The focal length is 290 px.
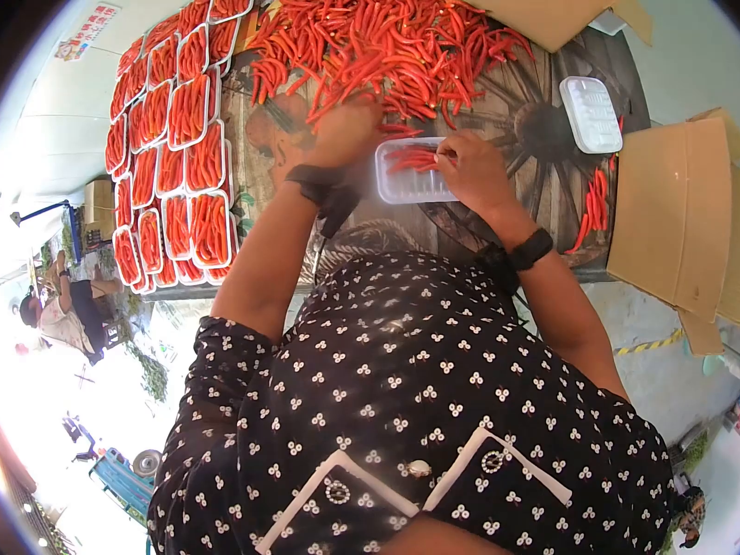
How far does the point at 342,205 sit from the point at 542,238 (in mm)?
243

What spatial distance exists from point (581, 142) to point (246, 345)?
52.3cm

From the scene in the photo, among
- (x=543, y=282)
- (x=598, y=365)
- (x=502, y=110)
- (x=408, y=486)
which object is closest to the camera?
(x=408, y=486)

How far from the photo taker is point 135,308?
1.448 meters

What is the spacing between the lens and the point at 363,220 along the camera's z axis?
43.7cm

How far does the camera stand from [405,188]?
404 millimetres

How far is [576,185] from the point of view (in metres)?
0.362

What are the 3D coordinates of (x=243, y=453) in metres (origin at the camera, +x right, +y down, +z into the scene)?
(-0.073, 0.096, 0.124)

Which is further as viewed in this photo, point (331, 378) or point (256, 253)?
point (256, 253)

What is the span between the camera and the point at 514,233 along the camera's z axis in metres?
0.291

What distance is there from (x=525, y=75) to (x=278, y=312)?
0.503 metres

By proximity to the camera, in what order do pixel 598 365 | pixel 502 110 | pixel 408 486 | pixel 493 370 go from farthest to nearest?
pixel 502 110, pixel 598 365, pixel 493 370, pixel 408 486

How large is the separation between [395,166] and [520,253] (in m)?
0.217

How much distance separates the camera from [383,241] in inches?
17.28

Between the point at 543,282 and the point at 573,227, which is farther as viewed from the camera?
the point at 573,227

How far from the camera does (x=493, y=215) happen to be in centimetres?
30.4

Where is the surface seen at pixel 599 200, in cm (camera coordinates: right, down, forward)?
(38.0, -13.7, 34.9)

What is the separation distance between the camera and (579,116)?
301mm

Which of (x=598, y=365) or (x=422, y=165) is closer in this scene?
(x=598, y=365)

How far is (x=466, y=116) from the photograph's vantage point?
0.368m

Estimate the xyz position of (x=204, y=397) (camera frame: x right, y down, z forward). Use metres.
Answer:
(-0.124, 0.085, 0.169)

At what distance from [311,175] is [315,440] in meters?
0.247

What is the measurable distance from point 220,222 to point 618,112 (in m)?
0.730
